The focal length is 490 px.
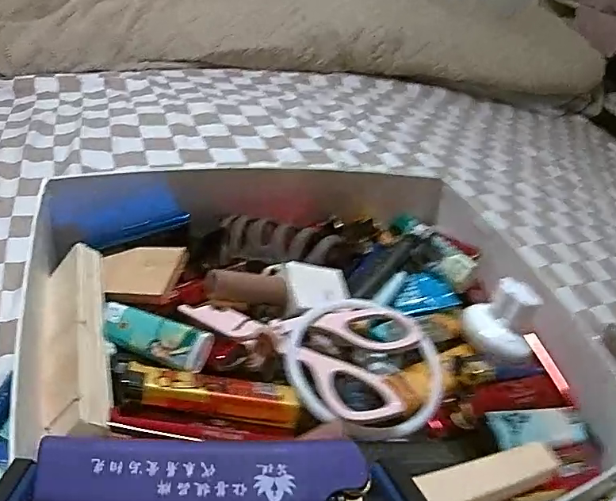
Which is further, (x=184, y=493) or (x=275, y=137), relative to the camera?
(x=275, y=137)

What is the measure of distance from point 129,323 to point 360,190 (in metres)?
0.203

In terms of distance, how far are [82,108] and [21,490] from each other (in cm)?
68.9

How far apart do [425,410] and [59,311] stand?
196mm

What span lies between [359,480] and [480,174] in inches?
27.66

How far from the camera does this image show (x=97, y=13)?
80.3 cm

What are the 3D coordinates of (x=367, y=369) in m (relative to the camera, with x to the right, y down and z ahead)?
(0.031, 0.058, 0.238)

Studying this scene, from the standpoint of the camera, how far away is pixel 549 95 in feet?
3.852

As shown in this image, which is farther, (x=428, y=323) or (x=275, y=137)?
(x=275, y=137)

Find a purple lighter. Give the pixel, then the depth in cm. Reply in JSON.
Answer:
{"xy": [202, 481], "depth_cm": 9.7}

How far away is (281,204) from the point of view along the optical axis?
1.152 feet

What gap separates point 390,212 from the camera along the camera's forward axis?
0.389m

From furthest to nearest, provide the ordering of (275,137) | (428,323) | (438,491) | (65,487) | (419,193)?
(275,137), (419,193), (428,323), (438,491), (65,487)

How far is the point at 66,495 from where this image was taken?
3.39 inches

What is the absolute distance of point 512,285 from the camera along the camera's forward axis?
0.909ft

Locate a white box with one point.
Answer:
[36,301]

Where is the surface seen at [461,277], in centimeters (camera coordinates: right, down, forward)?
(10.7, 1.5, 32.5)

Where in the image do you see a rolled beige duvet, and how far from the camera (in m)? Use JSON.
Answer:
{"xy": [206, 24], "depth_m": 0.882}

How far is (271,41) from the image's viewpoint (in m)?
0.915

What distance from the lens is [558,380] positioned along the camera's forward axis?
0.925 feet
